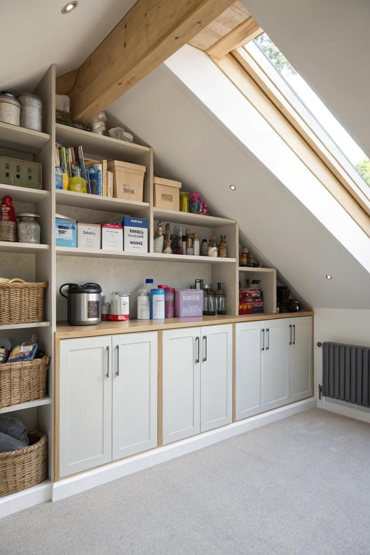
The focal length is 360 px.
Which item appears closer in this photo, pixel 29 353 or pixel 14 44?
pixel 14 44

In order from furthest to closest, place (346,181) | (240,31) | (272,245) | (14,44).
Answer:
(272,245), (346,181), (240,31), (14,44)

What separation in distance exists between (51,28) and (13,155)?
98 centimetres

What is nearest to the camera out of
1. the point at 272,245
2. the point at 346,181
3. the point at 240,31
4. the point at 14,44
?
the point at 14,44

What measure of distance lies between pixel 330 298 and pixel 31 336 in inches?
106

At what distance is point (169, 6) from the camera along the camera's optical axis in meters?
1.69

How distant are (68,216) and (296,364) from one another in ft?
8.39

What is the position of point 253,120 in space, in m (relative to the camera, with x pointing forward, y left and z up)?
(2.44, -0.46, 1.06)

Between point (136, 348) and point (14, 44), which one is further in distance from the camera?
point (136, 348)

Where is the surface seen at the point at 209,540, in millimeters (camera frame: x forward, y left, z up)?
(1794, -121, -1305)

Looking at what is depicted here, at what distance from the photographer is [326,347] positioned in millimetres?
3570

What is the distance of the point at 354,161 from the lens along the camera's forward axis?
2.60 meters

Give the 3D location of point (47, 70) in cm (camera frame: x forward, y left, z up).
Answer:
(231, 88, 133)

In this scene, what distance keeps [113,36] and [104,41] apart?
0.41 feet

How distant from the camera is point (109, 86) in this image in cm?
213

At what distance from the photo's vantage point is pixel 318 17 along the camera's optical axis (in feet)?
4.98

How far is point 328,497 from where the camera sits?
217 centimetres

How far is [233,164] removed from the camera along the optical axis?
266 centimetres

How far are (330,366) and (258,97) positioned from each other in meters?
2.54

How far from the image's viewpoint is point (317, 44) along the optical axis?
5.27 ft

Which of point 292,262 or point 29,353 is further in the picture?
point 292,262

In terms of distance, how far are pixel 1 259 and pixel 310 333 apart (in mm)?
2964

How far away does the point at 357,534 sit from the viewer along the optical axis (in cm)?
184
